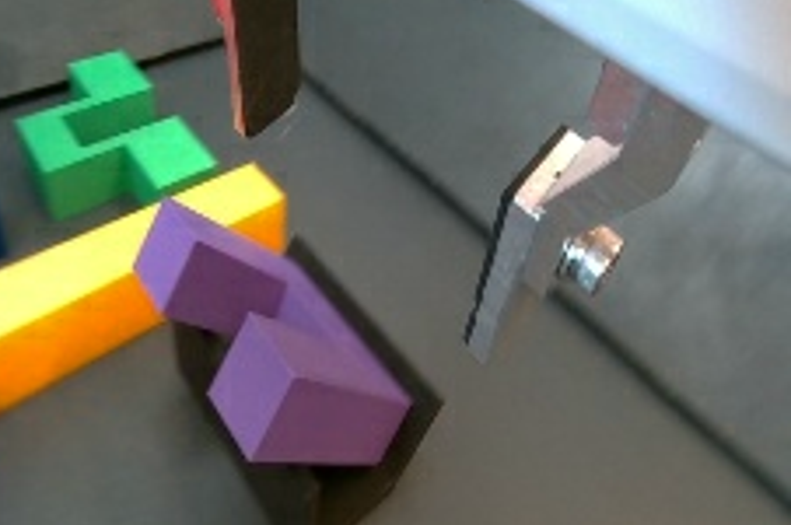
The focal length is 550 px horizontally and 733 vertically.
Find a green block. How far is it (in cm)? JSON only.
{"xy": [106, 145], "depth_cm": 38.0}
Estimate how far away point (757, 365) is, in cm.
31.4
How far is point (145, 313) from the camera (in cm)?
32.1
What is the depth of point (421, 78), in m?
0.460
